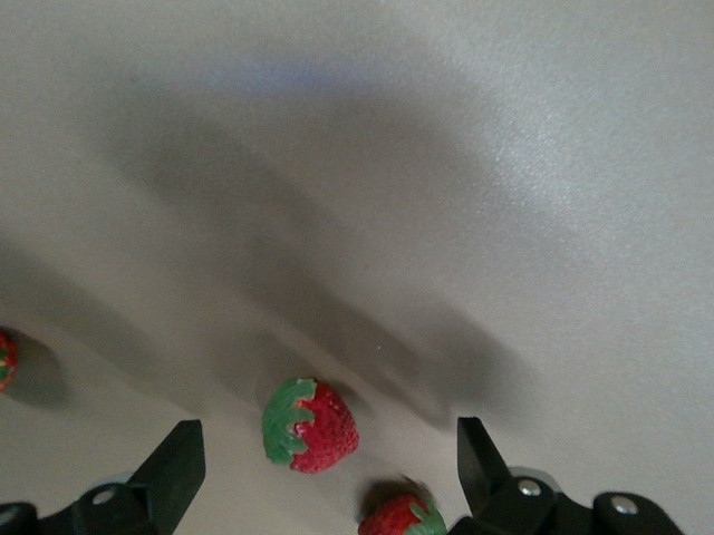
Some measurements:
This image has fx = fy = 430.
How far should you strafe to line up with the strawberry at (308,424), in centimeters? Use a full sentence. -> Laterally, the strawberry at (308,424) lies away from the gripper tips by 0.7 centimeters to the left.
Along the gripper frame's vertical axis, how far is the strawberry at (308,424) from where the gripper points, in centimeters? Use a full sentence. -> On the wrist cam picture, the strawberry at (308,424) is away from where the fingers aim, vertically, by 0.9 centimeters up.
